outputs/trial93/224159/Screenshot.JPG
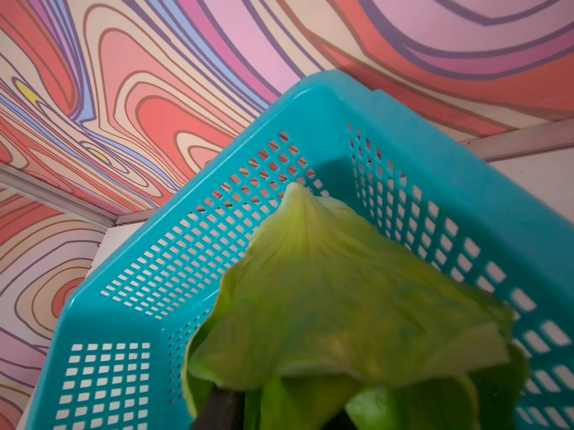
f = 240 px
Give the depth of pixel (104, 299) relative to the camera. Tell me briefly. Estimated at 25.1 centimeters.
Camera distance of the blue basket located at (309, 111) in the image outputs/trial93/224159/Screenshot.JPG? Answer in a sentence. The depth is 17.6 centimeters.
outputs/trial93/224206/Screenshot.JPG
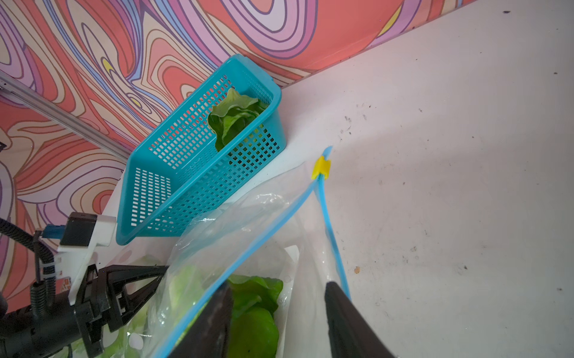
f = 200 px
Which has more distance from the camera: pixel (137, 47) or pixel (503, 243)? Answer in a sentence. I think pixel (137, 47).
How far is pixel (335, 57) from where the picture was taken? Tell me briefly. 45.5 centimeters.
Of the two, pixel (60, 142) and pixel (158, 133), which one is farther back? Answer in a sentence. Pixel (60, 142) is further.
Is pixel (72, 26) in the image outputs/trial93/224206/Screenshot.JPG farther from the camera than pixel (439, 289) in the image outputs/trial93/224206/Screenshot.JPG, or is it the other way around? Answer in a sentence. I think pixel (72, 26) in the image outputs/trial93/224206/Screenshot.JPG.
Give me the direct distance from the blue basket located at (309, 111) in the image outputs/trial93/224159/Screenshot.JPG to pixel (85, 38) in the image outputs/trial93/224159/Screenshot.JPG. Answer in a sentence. I'd say 21.4 centimeters.
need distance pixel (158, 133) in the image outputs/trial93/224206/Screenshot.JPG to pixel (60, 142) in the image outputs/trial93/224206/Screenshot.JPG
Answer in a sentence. I get 46.1 centimeters.
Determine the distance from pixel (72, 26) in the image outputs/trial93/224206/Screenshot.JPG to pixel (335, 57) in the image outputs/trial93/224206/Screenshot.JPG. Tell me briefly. ~60.2 centimeters
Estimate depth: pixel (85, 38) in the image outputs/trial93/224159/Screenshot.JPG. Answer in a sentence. Pixel (85, 38) in the image outputs/trial93/224159/Screenshot.JPG sits about 20.3 centimeters away.
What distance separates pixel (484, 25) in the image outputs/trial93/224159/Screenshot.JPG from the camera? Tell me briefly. Around 16.1 centimeters.
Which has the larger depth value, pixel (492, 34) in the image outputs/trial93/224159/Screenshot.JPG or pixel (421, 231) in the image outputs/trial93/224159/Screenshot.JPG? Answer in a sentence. I think pixel (492, 34) in the image outputs/trial93/224159/Screenshot.JPG.
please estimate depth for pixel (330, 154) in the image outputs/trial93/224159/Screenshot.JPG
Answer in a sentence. Its depth is about 19.7 centimeters.
